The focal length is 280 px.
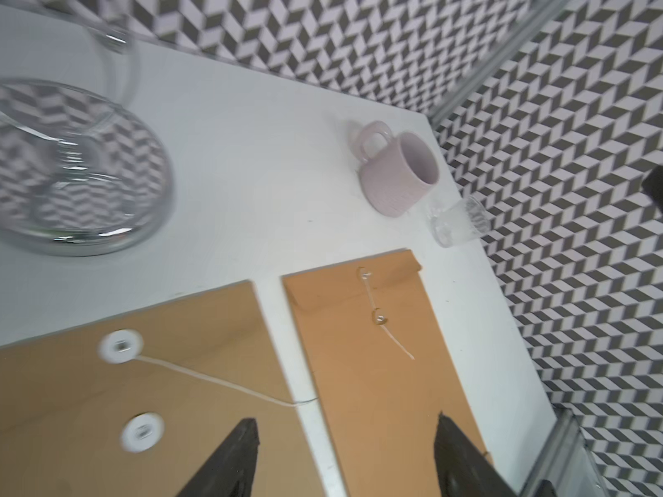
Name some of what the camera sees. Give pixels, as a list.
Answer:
- string (211,379)
- tie cord (372,296)

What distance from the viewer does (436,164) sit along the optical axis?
444 millimetres

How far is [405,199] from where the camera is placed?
0.42m

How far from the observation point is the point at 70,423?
7.47 inches

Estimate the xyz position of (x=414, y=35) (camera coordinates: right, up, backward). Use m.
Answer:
(0.140, 0.336, -0.493)

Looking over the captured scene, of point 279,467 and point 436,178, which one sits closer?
point 279,467

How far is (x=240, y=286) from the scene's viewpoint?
294 millimetres

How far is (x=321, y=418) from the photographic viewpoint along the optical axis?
288 millimetres

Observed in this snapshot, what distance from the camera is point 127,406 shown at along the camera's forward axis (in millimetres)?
209

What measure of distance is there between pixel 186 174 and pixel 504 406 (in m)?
0.59

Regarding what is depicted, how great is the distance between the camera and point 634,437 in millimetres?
501

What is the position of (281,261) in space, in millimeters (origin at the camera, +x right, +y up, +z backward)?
(-58, -17, -333)

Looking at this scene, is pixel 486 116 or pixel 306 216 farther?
pixel 486 116

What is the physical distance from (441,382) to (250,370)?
0.29m

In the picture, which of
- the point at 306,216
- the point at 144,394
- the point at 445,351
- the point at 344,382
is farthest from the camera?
the point at 445,351

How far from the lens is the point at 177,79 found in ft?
1.16

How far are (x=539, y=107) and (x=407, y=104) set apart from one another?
0.25 m

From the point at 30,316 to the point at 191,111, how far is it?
0.25m
